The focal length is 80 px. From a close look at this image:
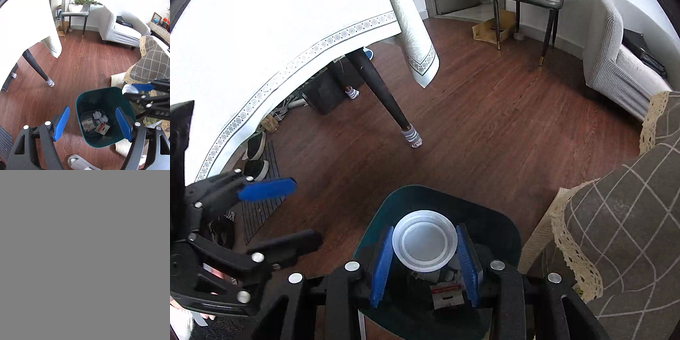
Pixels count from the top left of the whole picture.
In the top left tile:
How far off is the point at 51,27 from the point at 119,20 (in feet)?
3.724

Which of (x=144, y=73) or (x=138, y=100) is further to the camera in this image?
(x=144, y=73)

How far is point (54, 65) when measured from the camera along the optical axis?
771 mm

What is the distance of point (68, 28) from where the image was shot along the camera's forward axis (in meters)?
1.254

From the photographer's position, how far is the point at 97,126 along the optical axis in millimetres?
476

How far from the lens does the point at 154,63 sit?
0.194 metres

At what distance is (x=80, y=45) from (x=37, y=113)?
939 millimetres

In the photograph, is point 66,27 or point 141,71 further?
point 66,27

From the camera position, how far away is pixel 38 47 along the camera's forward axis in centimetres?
96.0

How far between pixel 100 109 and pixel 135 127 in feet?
1.624

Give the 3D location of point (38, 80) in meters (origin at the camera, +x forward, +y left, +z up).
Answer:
(0.657, 0.435, 0.044)

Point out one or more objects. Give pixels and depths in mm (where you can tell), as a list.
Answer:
- teal bin [99,90]: 322 mm
- bottle [150,120]: 338 mm
- grey slipper [79,163]

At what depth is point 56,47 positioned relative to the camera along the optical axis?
1.168 ft

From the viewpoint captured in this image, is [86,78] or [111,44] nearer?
[86,78]

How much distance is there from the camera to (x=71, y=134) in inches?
17.97

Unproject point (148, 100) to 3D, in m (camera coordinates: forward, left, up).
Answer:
(0.093, -0.097, -0.024)

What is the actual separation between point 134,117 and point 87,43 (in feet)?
3.530

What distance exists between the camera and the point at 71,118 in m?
0.517
